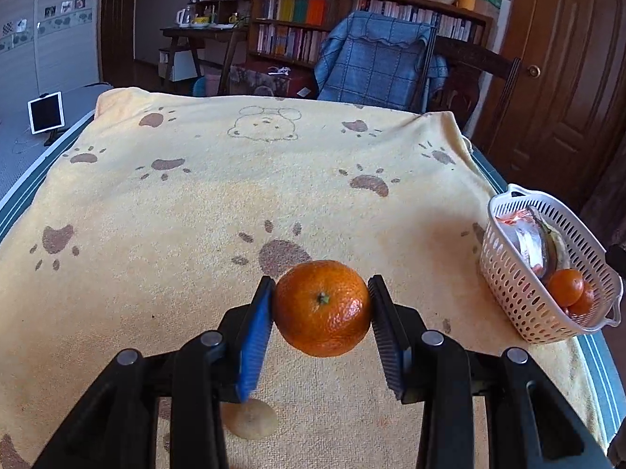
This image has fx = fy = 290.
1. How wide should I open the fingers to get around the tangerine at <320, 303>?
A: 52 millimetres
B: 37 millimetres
B
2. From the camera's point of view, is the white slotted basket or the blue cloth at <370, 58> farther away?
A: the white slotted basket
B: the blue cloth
B
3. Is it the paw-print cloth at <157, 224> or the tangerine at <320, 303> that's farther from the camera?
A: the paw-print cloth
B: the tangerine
A
